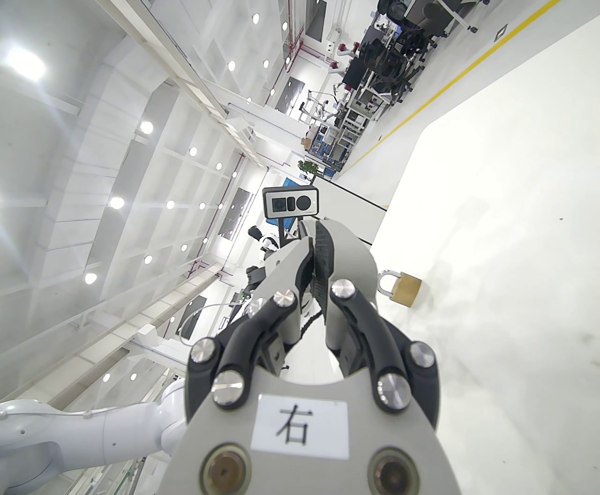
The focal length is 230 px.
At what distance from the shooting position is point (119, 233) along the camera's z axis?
351.9 centimetres

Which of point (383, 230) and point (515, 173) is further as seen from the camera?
point (383, 230)

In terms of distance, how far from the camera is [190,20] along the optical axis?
2946 mm

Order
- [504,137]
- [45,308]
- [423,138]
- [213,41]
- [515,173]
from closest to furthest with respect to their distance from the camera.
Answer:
1. [515,173]
2. [504,137]
3. [423,138]
4. [45,308]
5. [213,41]

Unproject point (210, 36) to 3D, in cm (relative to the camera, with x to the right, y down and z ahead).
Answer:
(-128.3, -311.1, 339.3)

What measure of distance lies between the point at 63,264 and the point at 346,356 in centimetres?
414.3

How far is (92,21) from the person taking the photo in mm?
2067

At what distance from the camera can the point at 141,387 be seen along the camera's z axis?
4.305m

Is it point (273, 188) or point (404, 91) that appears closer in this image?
point (273, 188)

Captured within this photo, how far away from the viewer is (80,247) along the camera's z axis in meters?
2.998

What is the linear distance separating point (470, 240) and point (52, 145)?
358.7 centimetres

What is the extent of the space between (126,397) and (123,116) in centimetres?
489.3

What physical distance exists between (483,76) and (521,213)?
2066mm

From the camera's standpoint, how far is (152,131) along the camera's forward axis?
11.102ft

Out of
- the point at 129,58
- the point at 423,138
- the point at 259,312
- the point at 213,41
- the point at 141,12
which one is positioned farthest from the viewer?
the point at 213,41

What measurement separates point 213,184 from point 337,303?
19.248 feet

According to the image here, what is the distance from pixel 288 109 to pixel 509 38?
4911mm

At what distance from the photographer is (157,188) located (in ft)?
12.824

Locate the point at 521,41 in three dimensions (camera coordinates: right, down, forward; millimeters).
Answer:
(1414, -1203, 1199)

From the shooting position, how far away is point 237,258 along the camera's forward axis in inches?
225.12

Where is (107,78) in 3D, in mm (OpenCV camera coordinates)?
(-2133, -1817, 2449)

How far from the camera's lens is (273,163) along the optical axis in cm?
599.5

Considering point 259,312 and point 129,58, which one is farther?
point 129,58
